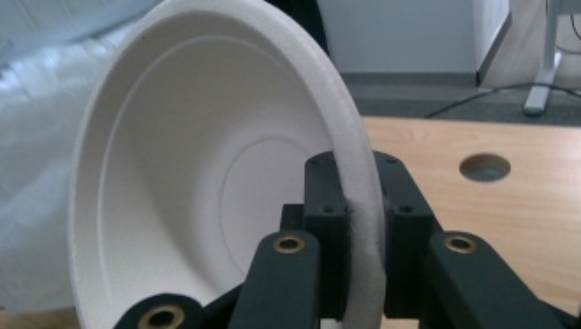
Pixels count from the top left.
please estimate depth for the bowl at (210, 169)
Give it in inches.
roughly 7.7 in
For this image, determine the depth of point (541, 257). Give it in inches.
roughly 11.2 in
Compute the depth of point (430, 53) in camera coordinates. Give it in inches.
roughly 66.9 in
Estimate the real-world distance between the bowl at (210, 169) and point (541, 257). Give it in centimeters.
roughly 26.1 cm
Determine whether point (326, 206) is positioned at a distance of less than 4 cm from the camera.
nope
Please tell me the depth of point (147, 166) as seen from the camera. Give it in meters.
roughly 0.200 m
